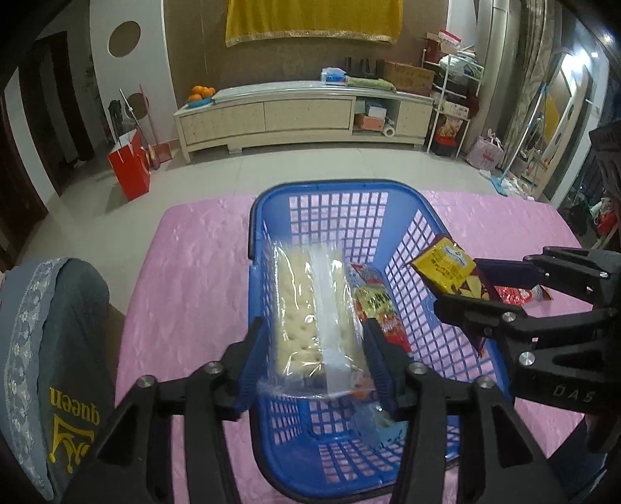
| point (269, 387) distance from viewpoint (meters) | 0.10 |
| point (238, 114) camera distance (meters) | 1.16 |
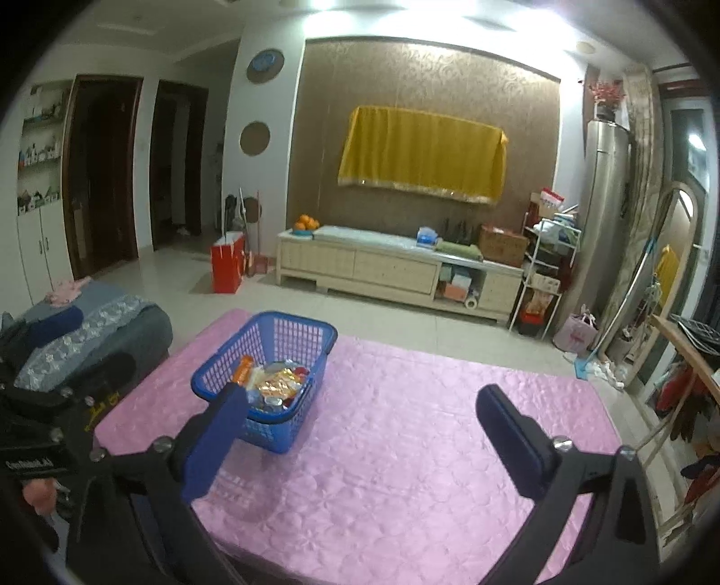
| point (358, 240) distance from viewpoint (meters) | 1.75 |
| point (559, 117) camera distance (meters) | 1.30 |
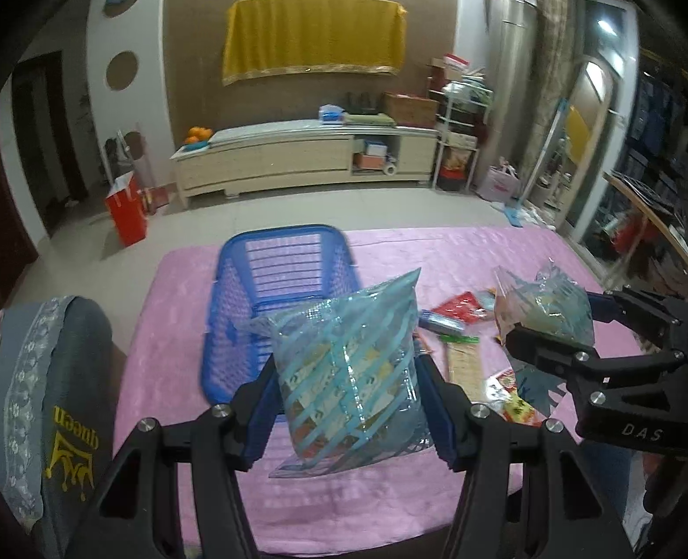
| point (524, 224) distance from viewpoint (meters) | 1.53 |
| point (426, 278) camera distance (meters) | 0.50 |
